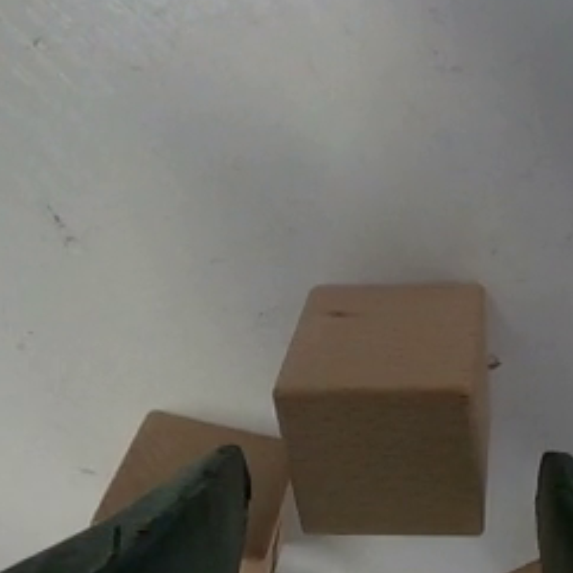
1. If you cut the picture in two and binned the half without the small tan block at (384, 372), which half, right or left, did you bin?
A: left B: right
A
2. Which way should the small tan block at (384, 372) slide to reach the nearer side edge of the photo, left or right?
A: right B: left
A
